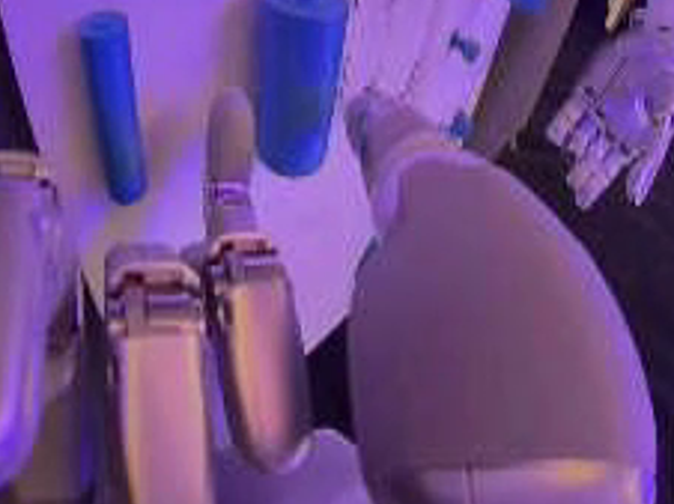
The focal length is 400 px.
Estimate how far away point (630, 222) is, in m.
1.19
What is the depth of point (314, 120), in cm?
14.8
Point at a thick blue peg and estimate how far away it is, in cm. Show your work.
Position in the image: (302, 73)
Endpoints: (259, 73), (339, 78)
Size in the image = √((339 - 259)² + (78 - 73)²) = 80 px
Real size ≈ 2.9 cm
Distance = focal length × real size / size in the image = 400 × 2.9 / 80 = 14.5 cm
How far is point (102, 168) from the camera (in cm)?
12.5
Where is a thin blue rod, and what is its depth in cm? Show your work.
Position in the image: (114, 108)
Endpoints: (101, 13), (124, 203)
Size in the image = √((124 - 101)² + (203 - 13)²) = 191 px
Real size ≈ 4.8 cm
Distance = focal length × real size / size in the image = 400 × 4.8 / 191 = 10.1 cm
